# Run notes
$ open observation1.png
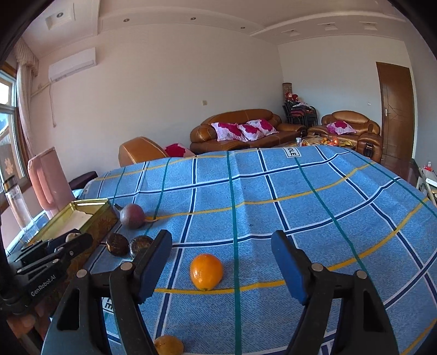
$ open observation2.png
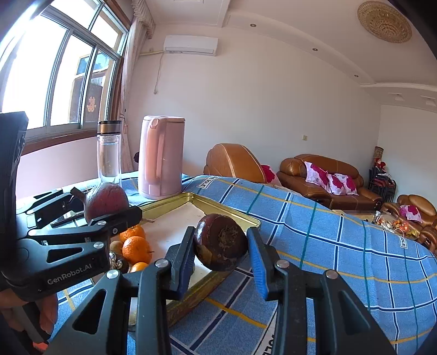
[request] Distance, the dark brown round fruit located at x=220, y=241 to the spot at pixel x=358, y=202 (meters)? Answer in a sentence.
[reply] I'd say 2.885 meters.
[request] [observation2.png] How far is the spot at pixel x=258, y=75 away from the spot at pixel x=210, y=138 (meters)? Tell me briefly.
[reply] approx 1.295 meters
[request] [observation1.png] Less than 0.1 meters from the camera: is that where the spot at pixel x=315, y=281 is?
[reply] Yes
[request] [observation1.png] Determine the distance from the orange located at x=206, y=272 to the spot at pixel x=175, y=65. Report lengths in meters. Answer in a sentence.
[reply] It comes to 3.009 meters.
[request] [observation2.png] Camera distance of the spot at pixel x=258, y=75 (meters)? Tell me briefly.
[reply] 2.260 meters from the camera.
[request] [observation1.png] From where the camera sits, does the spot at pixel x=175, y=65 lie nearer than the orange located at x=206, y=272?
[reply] No
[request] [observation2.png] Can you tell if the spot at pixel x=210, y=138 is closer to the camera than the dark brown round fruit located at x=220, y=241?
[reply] No
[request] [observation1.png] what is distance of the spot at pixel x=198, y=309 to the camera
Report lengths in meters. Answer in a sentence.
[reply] The depth is 0.132 meters.
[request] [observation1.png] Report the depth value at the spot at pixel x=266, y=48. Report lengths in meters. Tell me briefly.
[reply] Maybe 3.197 meters.
